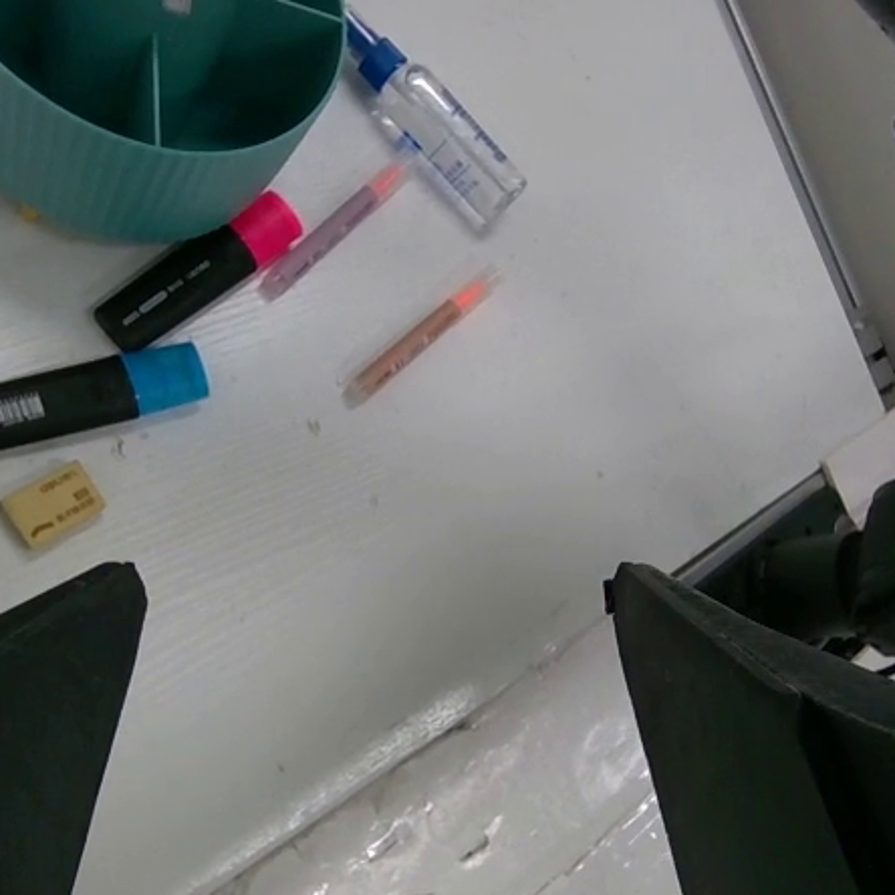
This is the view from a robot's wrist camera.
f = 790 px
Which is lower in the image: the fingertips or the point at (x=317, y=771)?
the point at (x=317, y=771)
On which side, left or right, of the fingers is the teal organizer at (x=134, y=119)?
left
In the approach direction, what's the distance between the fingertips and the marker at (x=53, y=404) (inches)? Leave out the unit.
5.4
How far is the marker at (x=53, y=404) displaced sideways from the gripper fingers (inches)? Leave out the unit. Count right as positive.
-5.1
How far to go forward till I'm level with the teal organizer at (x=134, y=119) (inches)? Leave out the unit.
8.0
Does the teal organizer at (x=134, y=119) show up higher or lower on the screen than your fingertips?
higher
